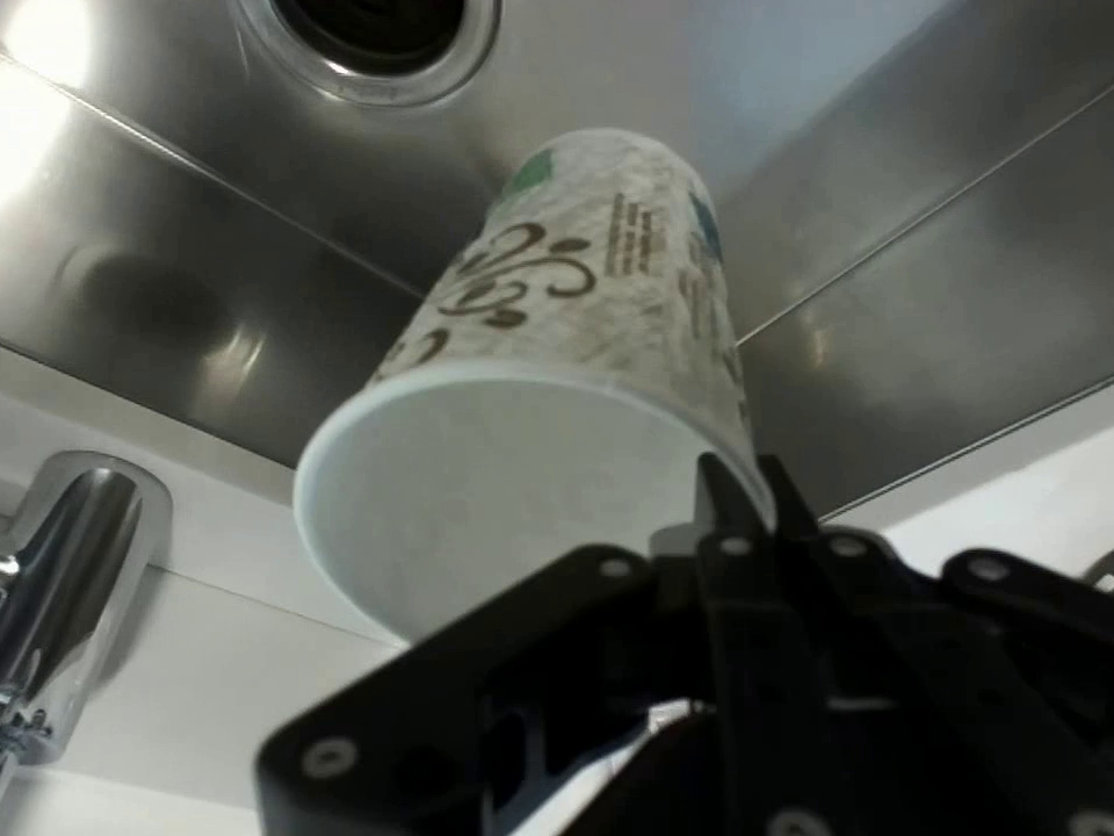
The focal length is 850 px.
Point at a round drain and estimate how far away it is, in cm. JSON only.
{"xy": [377, 50], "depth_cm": 40.9}
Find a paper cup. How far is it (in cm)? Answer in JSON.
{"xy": [445, 456], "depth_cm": 20.2}
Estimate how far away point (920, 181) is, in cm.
43.5
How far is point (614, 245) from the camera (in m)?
0.17
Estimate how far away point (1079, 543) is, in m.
0.37
